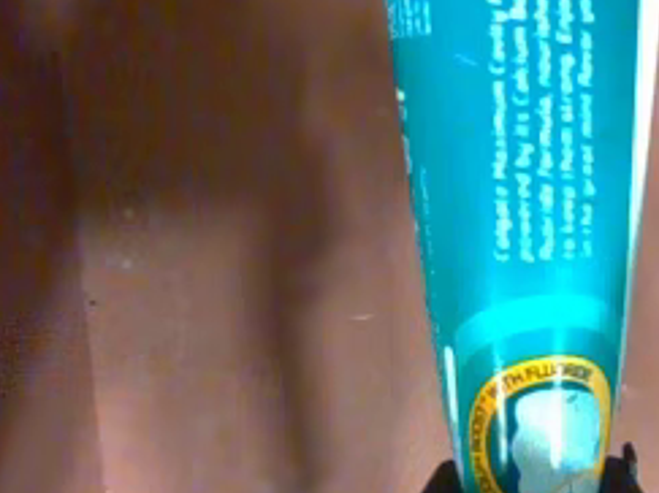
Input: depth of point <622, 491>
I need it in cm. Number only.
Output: 8.1
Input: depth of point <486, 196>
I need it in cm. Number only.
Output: 6.4
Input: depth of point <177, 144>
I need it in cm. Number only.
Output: 14.9
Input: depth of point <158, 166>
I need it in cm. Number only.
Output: 15.0
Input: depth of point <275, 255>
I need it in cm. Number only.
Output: 14.9
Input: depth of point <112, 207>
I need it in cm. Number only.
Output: 15.2
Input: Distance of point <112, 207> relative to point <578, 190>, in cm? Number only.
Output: 10.3
